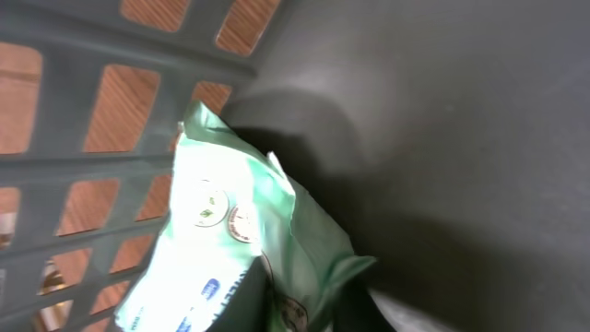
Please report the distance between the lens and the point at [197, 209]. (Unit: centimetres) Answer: 9.4 centimetres
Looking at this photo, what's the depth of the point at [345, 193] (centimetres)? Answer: 9.7 centimetres
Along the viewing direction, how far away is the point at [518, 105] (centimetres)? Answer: 7.1 centimetres
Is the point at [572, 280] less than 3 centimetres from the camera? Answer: nope
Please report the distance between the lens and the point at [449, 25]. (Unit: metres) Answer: 0.075 metres
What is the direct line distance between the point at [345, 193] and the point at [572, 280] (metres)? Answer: 0.060 metres
